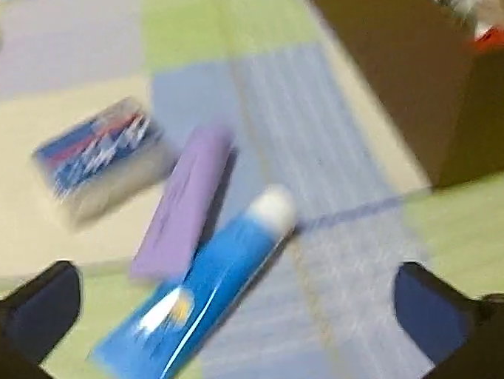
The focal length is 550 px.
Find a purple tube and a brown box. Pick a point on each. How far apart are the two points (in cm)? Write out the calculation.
Purple tube: pixel (174, 235), depth ≈ 31.0 cm
Brown box: pixel (473, 112), depth ≈ 29.1 cm
Offset across the image ≈ 18.3 cm
Depth offset = 31.0 − 29.1 = 1.9 cm
Straight-line distance = √(offset across the image² + depth offset²) = √(18.3² + 1.9²) = 18.4 cm
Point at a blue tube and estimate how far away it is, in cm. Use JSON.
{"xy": [145, 352], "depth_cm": 27.0}
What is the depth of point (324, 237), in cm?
32.5
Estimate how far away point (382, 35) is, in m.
0.366
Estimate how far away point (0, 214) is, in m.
0.344
